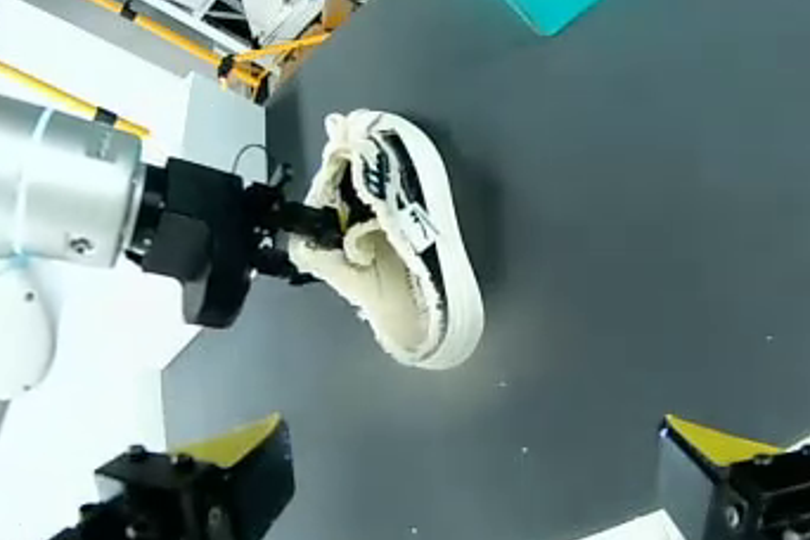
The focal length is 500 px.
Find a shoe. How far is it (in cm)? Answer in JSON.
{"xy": [406, 261], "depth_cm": 36.1}
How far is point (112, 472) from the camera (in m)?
0.06
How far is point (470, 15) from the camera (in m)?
0.49
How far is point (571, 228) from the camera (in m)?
0.35
